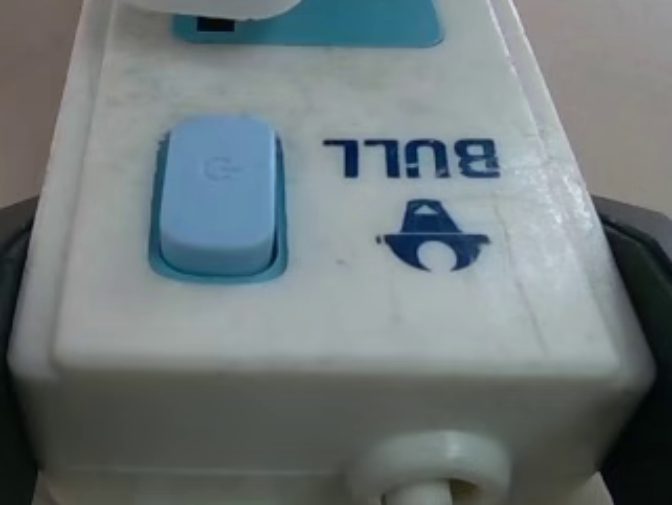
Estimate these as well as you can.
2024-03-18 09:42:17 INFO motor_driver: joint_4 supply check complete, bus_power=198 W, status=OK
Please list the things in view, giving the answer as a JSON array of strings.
["white power strip", "pale blue switch", "dark blue logo and lettering", "white cable", "white plug", "black gripper fingers"]
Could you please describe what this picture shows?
The picture shows a close view of the end of a white power strip with a blue switch and dark blue upside-down branding, positioned between two black gripper fingers.
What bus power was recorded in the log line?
The recorded bus power was 198 W.
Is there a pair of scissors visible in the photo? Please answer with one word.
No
What is the distance between pixel (547, 185) and the pale blue switch at (218, 200), measured point to point?
3.4 cm
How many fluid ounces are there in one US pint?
There are 16 US fluid ounces in one US pint.
camera to the pale blue switch at (218, 200) distance pls
7.8 cm
